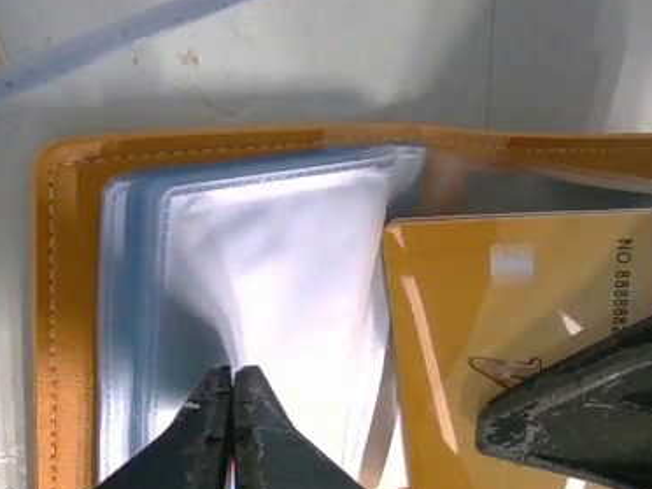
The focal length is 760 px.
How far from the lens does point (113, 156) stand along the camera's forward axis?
12.7cm

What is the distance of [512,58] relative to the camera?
175 mm

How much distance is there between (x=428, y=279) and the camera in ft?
0.55

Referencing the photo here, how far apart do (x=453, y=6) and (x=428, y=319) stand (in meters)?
0.07

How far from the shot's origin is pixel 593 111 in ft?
0.66

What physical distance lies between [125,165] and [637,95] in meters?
0.14

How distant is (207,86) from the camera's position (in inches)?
5.26

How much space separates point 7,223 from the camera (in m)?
0.12

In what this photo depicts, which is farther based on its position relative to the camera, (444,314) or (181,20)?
(444,314)

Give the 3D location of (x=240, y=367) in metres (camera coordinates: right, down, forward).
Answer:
(-0.018, 0.026, 0.157)

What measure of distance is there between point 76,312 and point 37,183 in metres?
0.03

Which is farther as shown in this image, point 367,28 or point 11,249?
point 367,28

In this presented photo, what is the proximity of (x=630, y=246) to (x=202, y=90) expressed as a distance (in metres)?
0.09

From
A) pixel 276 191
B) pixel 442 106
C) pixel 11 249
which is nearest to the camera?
pixel 11 249

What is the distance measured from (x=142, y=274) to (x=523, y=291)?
0.08 m

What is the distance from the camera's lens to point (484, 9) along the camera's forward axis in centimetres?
16.5

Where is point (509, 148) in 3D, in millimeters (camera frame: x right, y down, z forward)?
(40, -21, 174)

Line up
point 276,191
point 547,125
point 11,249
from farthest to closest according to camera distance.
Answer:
1. point 547,125
2. point 276,191
3. point 11,249

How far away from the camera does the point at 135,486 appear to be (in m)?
0.08

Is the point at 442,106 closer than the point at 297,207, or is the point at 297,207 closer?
the point at 297,207

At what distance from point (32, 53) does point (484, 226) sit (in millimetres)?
93

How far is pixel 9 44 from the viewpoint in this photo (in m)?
0.11

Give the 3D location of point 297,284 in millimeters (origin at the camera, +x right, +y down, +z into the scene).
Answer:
(-7, 8, 157)
